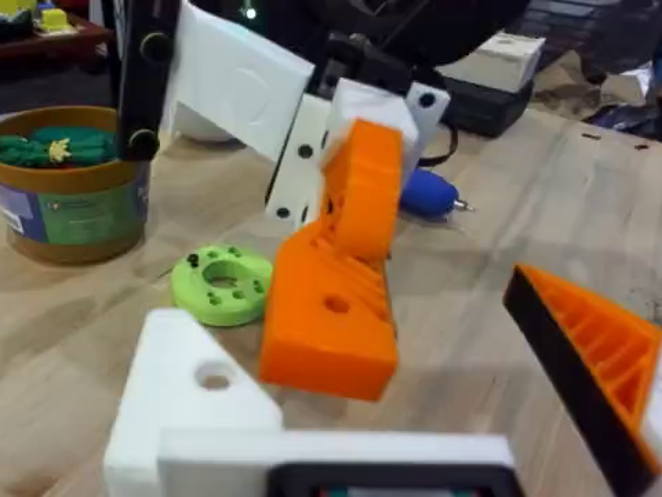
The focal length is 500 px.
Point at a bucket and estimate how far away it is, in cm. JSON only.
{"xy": [66, 187], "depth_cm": 39.1}
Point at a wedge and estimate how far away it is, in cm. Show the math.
Location: (333, 282)
Edge pixels: (277, 248), (385, 262)
Span in the image = √((385 − 277)² + (262 − 248)²) = 109 px
True span ≈ 3.8 cm
Distance from the camera = focal length × true span ÷ span in the image = 500 × 3.8 ÷ 109 = 17.4 cm
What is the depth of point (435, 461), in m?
0.102
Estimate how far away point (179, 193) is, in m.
0.561
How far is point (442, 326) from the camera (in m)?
0.419
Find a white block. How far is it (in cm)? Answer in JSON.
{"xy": [202, 401], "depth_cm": 12.6}
